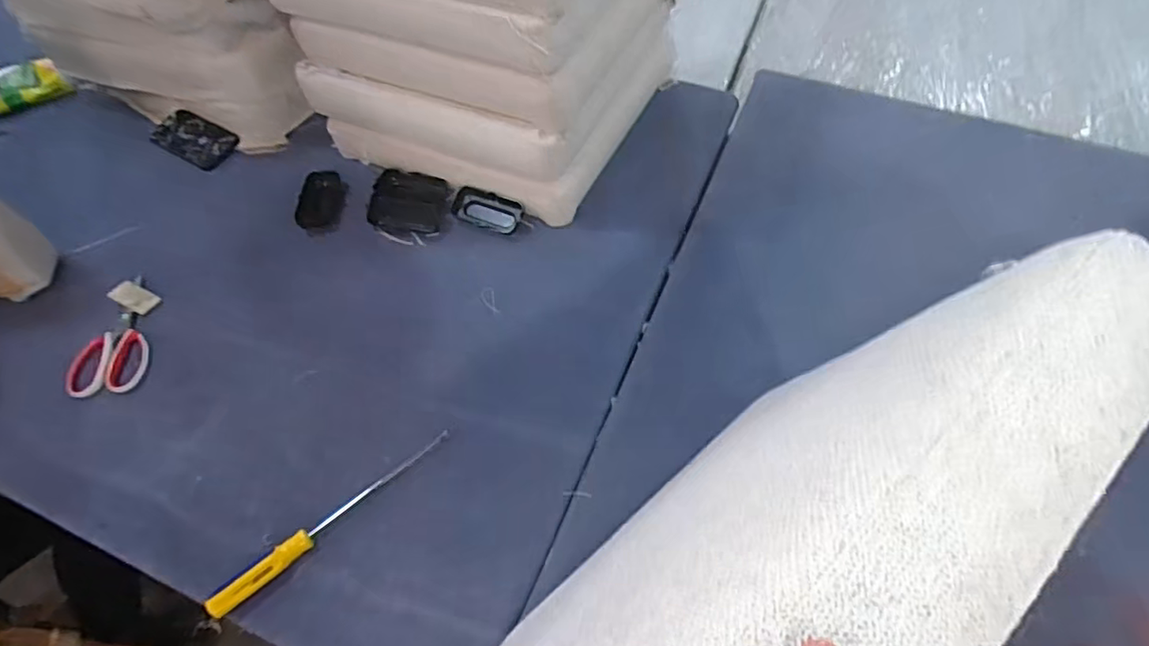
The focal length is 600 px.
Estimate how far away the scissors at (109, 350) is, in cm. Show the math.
Edges: (141, 275), (74, 398)
True span parallel to the image plane ≈ 19.7 cm
Apparent span = sqrt((141 - 74)^2 + (398 - 275)^2) = 140 px
Depth = focal length * true span / apparent span = 600 * 19.7 / 140 = 84.4 cm
